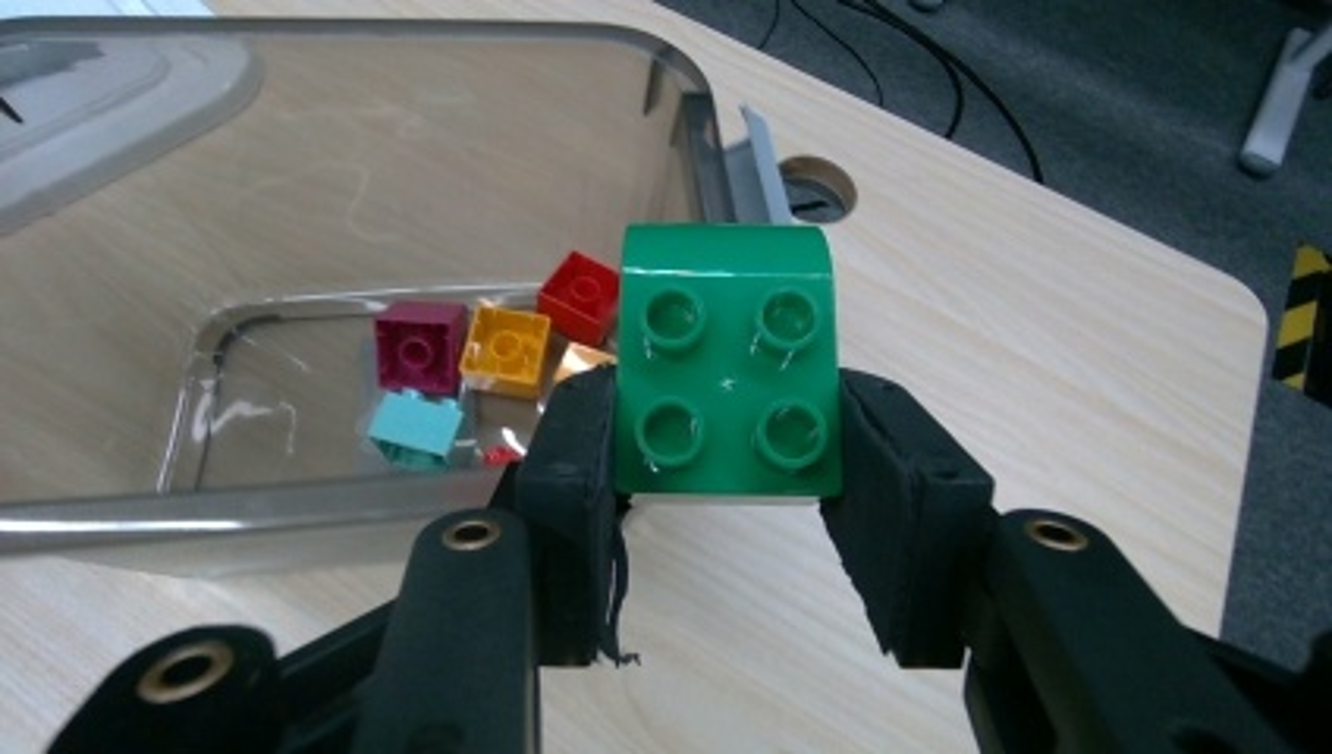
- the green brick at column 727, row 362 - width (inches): 1.2
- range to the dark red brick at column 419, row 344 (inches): 11.5
